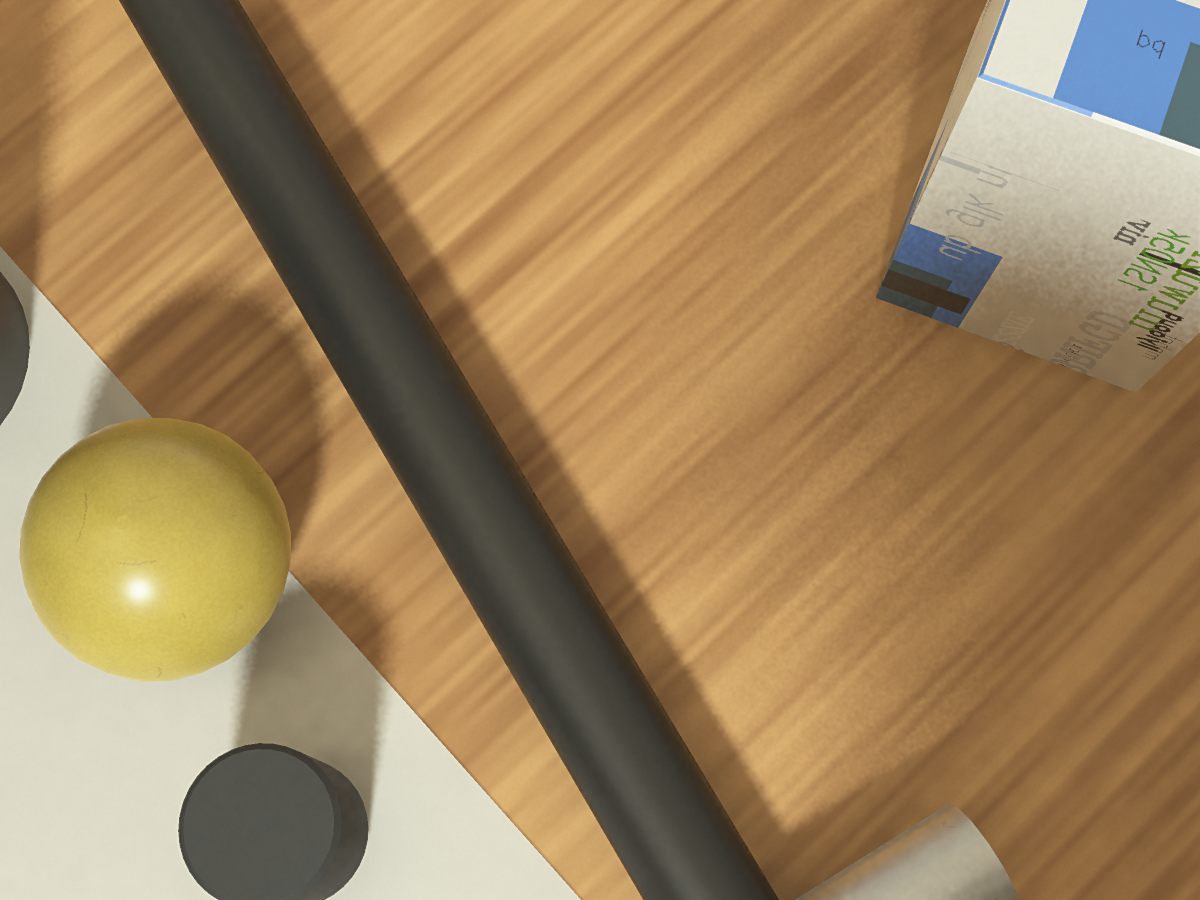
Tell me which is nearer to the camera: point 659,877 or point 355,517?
point 659,877

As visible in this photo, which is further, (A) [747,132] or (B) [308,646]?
(A) [747,132]

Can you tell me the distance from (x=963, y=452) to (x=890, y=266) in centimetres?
4.8

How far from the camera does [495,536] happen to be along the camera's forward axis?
38.6 cm

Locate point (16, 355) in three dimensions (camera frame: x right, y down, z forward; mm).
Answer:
(-136, -22, 414)

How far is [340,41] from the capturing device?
0.443 metres

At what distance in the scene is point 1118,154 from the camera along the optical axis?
0.316 meters

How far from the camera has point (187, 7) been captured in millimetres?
417

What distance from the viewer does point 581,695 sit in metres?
0.378

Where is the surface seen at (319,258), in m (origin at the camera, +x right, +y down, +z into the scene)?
(-0.064, -0.043, 0.401)

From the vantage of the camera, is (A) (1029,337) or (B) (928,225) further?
(A) (1029,337)

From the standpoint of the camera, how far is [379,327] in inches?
15.65

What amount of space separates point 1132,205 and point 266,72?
20.2cm

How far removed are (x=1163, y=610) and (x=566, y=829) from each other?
5.74 inches

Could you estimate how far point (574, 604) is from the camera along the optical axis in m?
0.384

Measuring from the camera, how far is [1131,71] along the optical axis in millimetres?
309

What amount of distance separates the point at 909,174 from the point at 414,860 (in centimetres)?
20.1
